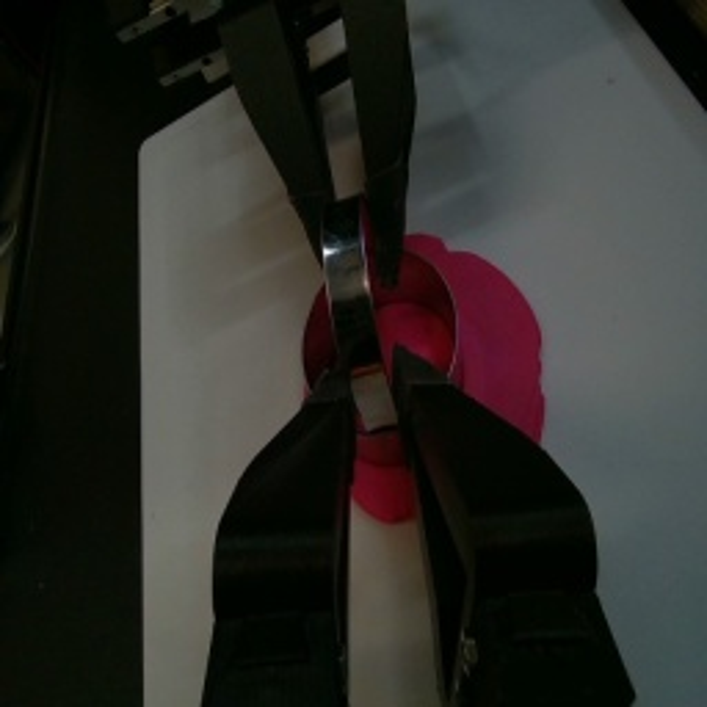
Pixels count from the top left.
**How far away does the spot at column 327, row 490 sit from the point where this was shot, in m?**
0.084m or so.

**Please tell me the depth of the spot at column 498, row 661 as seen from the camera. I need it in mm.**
About 66mm from the camera.

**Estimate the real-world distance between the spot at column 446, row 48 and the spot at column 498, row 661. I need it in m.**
About 0.226m apart.

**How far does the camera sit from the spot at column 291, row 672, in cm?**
6.5cm.

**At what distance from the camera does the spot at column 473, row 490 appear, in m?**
Somewhere near 0.081m.

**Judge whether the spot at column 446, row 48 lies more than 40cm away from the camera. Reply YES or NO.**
NO

